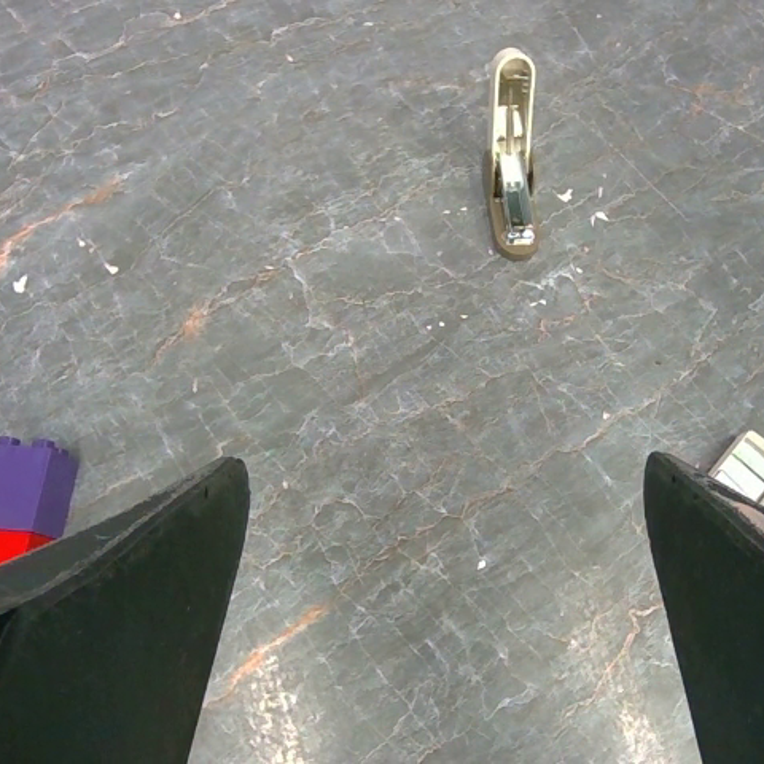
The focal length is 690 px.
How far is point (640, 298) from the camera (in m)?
0.404
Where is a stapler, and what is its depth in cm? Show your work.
Location: (510, 152)
Endpoints: (508, 48), (510, 258)
Size in pixels = √((510 - 508)² + (258 - 48)²) = 210 px
Real size ≈ 11.2 cm
Distance from the camera = focal length × real size / size in pixels = 690 × 11.2 / 210 = 36.8 cm
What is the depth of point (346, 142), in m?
0.421
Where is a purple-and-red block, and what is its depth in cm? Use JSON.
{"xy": [13, 502], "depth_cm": 30.1}
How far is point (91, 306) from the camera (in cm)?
36.9
